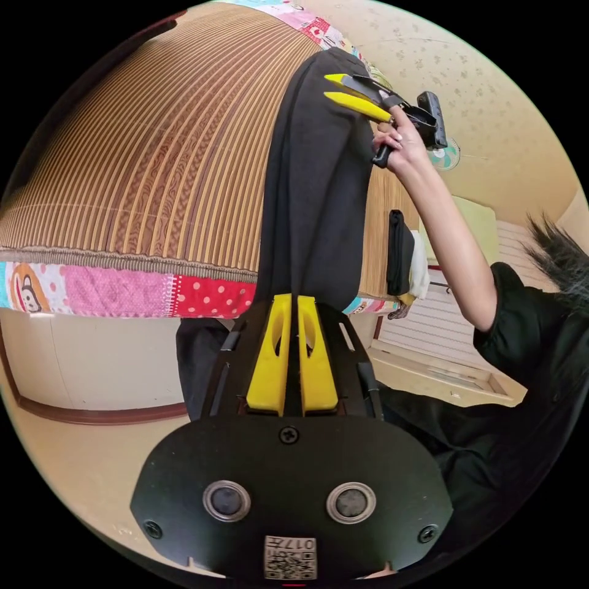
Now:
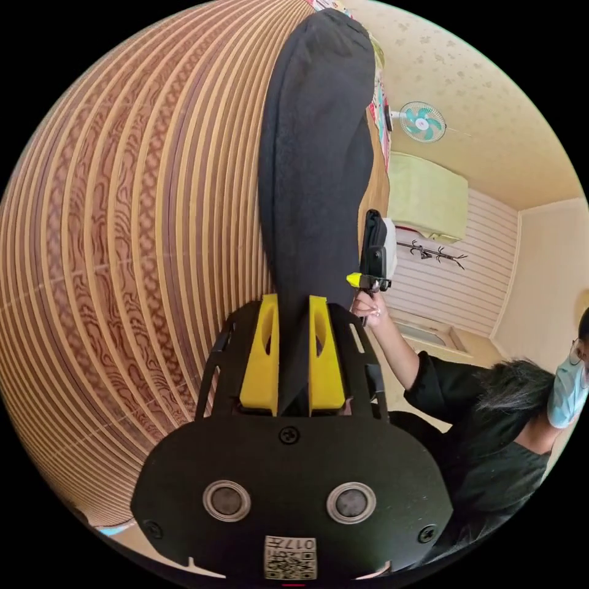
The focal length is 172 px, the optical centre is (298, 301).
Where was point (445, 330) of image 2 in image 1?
[484, 378]
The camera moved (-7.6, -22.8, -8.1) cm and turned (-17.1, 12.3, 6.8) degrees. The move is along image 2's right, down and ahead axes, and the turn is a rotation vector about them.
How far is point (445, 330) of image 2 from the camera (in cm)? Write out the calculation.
In image 1: (484, 378)
Lens distortion: too large to triangulate
Depth by eye ≈ 237.5 cm
